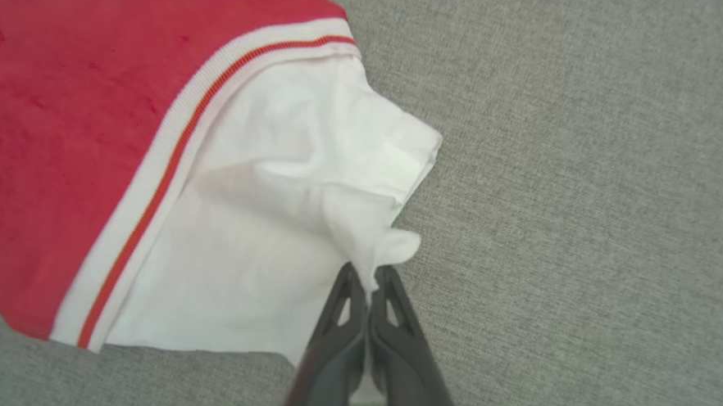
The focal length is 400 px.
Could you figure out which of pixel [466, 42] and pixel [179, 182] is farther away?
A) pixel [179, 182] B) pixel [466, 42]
B)
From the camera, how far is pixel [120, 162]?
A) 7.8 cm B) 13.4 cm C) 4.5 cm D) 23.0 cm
B)
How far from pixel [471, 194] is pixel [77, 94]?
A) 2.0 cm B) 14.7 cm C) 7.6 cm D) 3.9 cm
B)
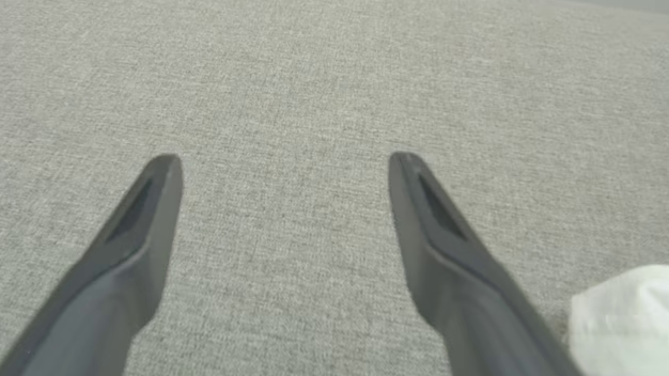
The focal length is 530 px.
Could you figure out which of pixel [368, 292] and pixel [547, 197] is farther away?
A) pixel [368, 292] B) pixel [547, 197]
B)
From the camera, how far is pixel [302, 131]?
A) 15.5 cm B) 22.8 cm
B)
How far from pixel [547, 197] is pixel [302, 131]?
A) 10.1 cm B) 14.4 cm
A)
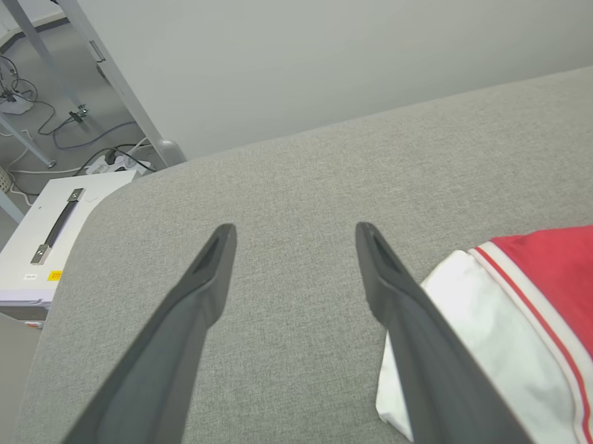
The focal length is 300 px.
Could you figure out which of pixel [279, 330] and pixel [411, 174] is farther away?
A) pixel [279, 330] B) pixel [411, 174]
B)
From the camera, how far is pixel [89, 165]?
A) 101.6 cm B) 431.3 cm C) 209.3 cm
A)
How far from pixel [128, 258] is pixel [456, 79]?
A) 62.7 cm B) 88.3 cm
A)
